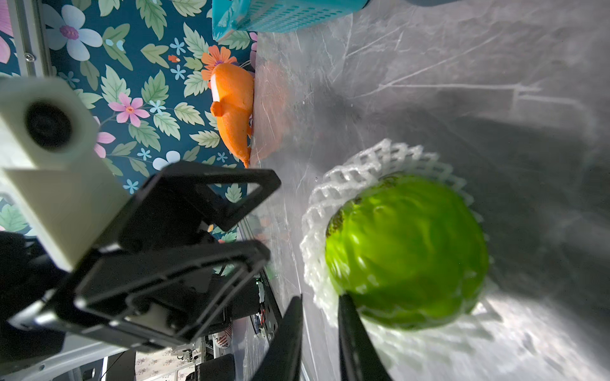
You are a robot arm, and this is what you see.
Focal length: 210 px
the bare green custard apple vertical alignment error from the gripper axis, hand camera (cm; positive means down) ... -1.7
the bare green custard apple left/right of gripper ... right
